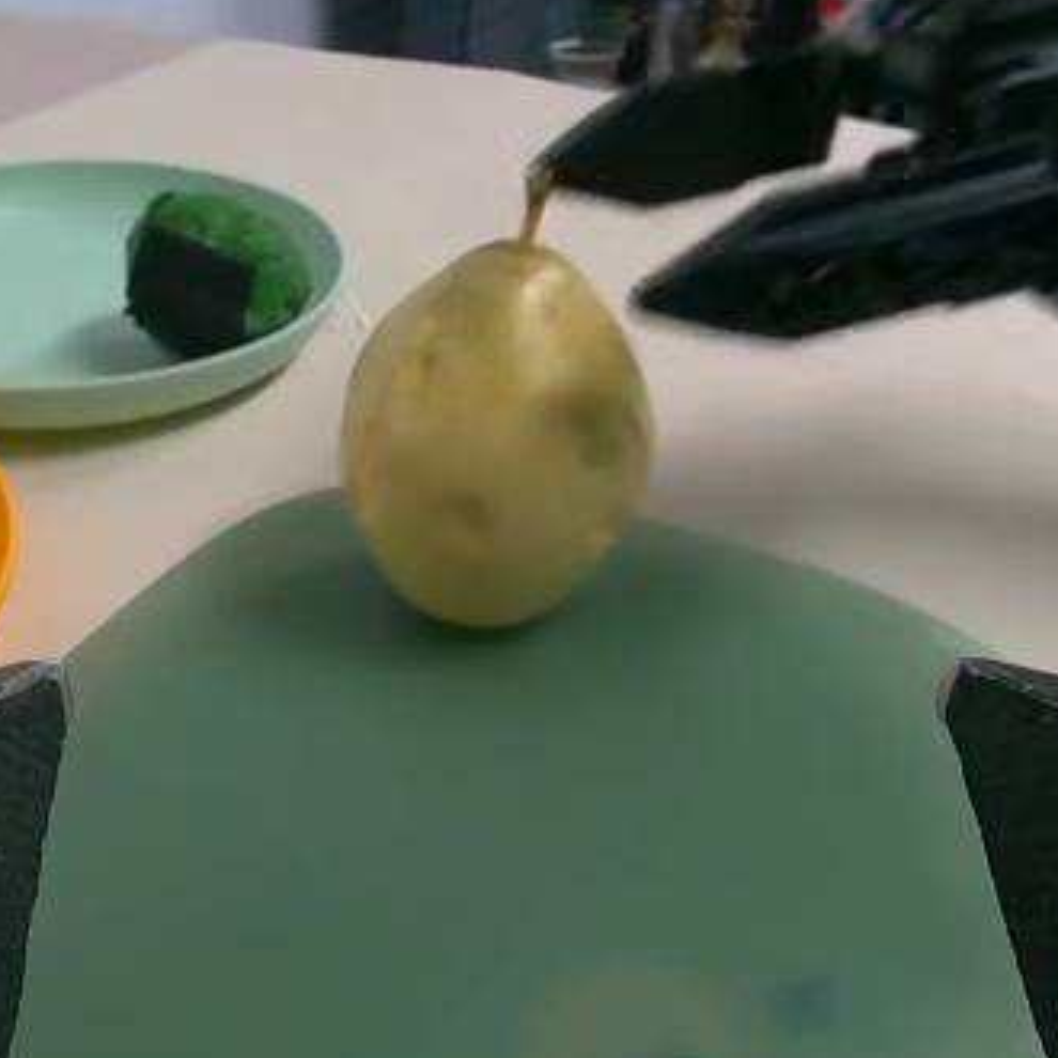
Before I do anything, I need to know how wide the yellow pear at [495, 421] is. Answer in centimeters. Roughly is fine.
7 centimeters
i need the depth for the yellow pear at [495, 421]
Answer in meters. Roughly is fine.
0.26 meters
